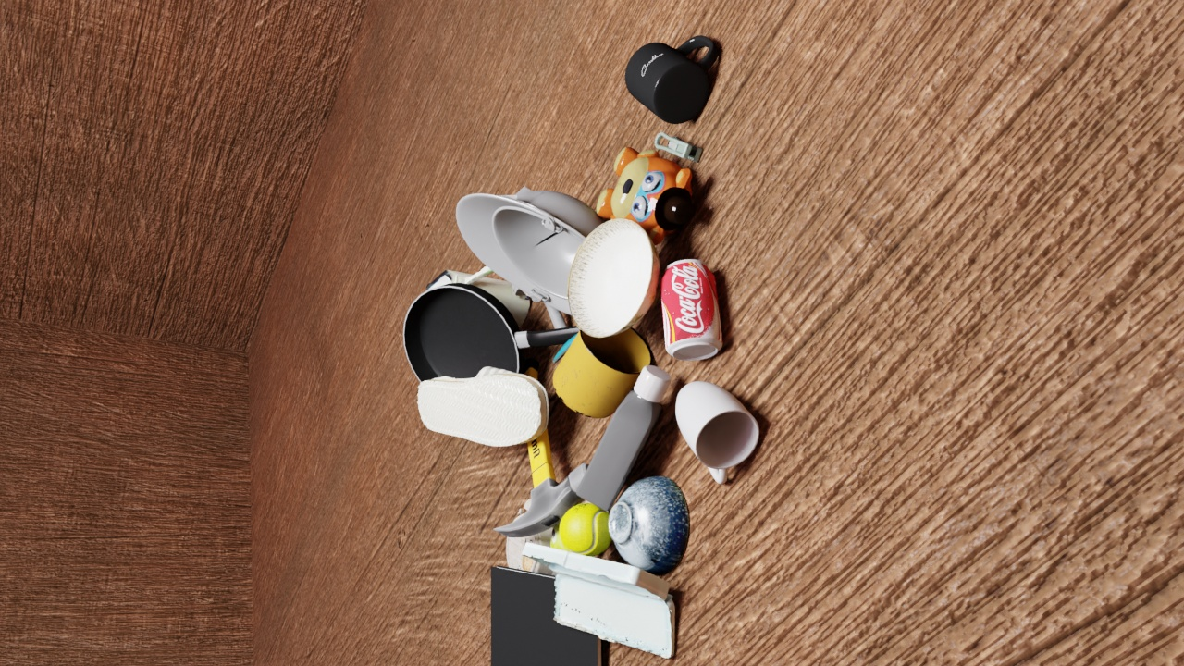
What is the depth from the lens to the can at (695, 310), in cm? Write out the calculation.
Edges: (687, 259), (694, 361)
Actual size across the view ≈ 11.7 cm
Apparent size = √((694 - 687)² + (361 - 259)²) = 102 px
Focal length ≈ 850 px
Depth = focal length · actual size / apparent size = 850 · 11.7 / 102 = 97.5 cm
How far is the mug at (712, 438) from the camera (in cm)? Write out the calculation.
Edges: (684, 385), (743, 461)
Actual size across the view ≈ 10.4 cm
Apparent size = √((743 - 684)² + (461 - 385)²) = 96 px
Depth = focal length · actual size / apparent size = 850 · 10.4 / 96 = 92.1 cm
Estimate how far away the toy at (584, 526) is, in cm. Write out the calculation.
Edges: (551, 538), (611, 538)
Actual size across the view ≈ 7.8 cm
Apparent size = 611 - 551 = 60 px
Depth = focal length · actual size / apparent size = 850 · 7.8 / 60 = 110.5 cm
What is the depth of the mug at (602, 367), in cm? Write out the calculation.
Edges: (633, 329), (570, 409)
Actual size across the view ≈ 13.1 cm
Apparent size = √((633 - 570)² + (409 - 329)²) = 102 px
Depth = focal length · actual size / apparent size = 850 · 13.1 / 102 = 109.2 cm
